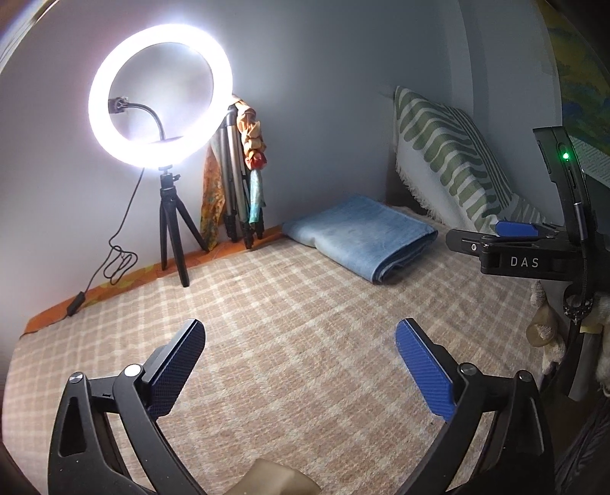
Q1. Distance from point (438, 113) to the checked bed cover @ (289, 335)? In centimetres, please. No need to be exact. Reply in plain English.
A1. I'd say 74cm.

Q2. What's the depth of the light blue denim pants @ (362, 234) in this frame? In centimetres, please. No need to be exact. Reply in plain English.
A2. About 44cm.

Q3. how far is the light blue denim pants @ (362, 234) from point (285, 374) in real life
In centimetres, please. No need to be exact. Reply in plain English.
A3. 30cm

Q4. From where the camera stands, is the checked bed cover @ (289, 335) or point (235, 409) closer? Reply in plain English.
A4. Point (235, 409), I think.

